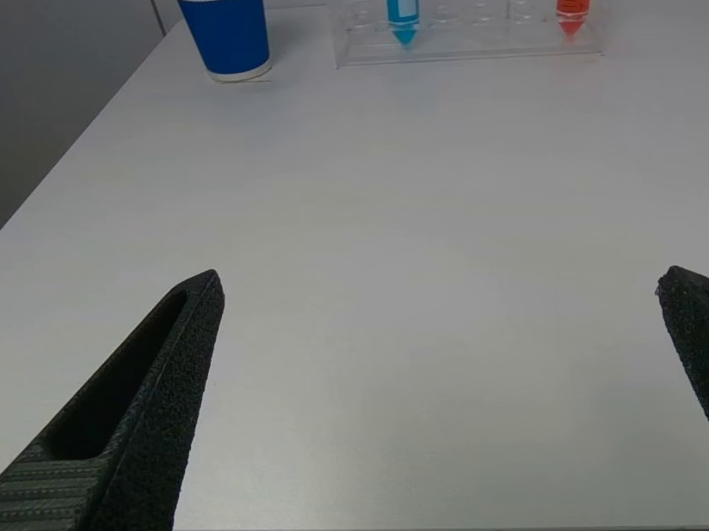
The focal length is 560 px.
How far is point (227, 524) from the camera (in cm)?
22.2
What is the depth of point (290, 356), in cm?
28.0
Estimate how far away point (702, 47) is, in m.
0.49
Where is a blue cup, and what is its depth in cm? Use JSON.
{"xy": [227, 25], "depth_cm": 46.3}
